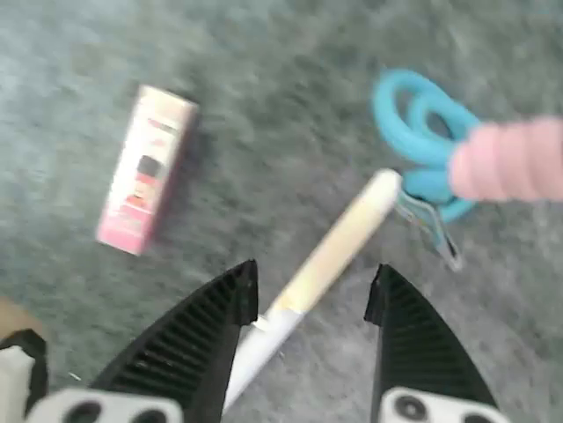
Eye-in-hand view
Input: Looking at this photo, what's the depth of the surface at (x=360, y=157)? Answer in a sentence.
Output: Its depth is about 5.8 inches.
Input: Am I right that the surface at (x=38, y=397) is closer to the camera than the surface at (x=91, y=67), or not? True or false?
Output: false
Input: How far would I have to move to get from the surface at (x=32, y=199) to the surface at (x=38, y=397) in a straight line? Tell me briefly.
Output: Just about 3.4 inches.
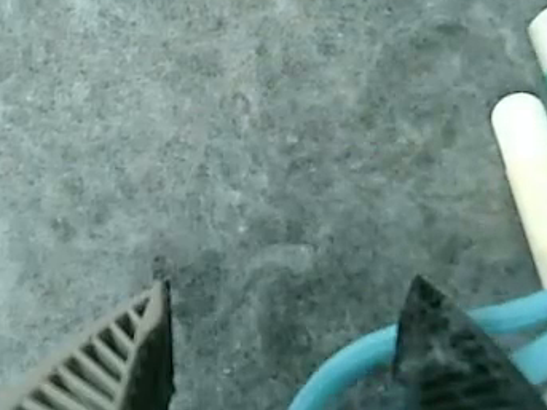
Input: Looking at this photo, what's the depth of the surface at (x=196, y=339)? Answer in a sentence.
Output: Its depth is about 5.8 inches.
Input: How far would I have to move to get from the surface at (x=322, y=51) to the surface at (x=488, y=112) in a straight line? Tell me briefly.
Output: Just about 1.5 inches.
